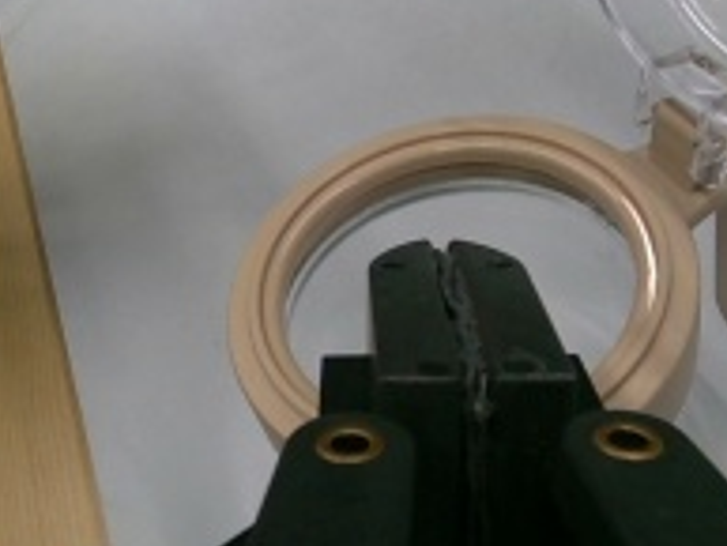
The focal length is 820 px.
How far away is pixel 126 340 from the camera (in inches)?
10.57

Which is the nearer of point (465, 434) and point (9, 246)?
point (465, 434)

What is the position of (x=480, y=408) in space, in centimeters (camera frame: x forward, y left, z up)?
(7.9, -1.1, -1.3)

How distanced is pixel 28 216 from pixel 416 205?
223 mm

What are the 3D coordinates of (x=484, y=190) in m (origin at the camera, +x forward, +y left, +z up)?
(0.161, -0.024, 0.016)

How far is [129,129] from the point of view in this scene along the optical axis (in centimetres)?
34.0

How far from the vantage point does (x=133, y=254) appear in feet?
0.963

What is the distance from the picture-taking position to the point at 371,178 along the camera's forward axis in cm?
15.7

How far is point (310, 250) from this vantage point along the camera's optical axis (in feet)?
0.500

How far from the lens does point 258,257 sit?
5.67 inches

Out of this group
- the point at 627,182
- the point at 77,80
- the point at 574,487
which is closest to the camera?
the point at 574,487

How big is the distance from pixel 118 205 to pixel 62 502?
0.115 meters

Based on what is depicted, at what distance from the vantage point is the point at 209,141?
324 millimetres

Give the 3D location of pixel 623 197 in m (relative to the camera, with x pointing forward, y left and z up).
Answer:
(0.128, -0.041, 0.012)

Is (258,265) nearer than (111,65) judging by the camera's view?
Yes

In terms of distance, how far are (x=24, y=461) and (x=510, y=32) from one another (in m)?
0.238

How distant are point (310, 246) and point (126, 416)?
12.5 cm

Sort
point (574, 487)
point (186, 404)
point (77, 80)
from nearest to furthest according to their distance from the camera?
point (574, 487)
point (186, 404)
point (77, 80)

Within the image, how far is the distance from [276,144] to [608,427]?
257mm

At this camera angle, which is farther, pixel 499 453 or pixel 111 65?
pixel 111 65

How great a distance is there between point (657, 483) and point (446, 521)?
23 millimetres

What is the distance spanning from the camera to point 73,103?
35.9cm

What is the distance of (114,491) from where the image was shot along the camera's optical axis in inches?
9.23
